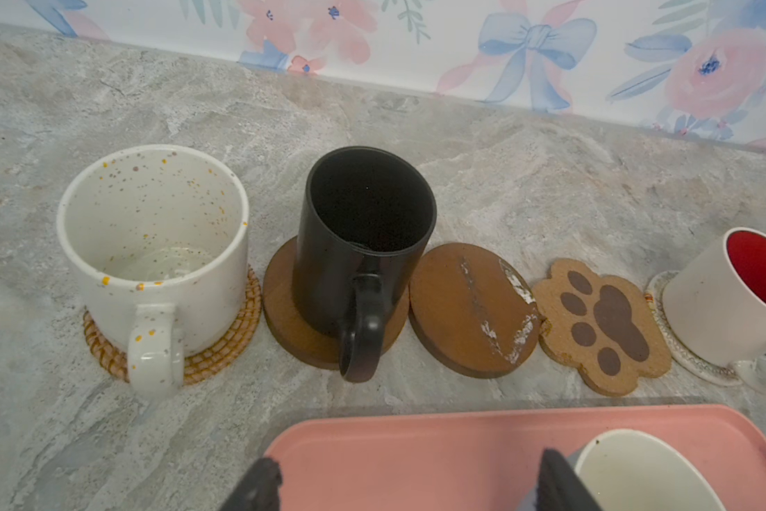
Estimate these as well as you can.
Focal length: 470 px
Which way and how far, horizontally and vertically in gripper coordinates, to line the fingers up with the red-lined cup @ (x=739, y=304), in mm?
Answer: right: 259 millimeters, then down: 135 millimeters
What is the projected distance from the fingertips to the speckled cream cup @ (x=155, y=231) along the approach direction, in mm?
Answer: 206 millimeters
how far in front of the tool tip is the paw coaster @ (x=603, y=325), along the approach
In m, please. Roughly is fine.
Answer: 0.25 meters
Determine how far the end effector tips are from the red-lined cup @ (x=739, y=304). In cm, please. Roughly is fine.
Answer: 37 centimeters
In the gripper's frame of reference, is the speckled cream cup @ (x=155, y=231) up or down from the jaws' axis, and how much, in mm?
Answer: down: 63 millimeters
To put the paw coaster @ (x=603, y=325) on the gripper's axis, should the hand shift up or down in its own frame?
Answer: down
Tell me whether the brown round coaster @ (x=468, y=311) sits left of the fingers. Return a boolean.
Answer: false
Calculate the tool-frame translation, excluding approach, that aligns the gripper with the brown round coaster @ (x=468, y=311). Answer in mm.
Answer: right: 52 millimeters, then down: 142 millimeters
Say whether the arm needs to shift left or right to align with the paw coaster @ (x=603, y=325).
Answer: right
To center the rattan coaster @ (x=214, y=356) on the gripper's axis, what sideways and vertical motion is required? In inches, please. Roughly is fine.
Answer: left: 5 inches, then down: 5 inches
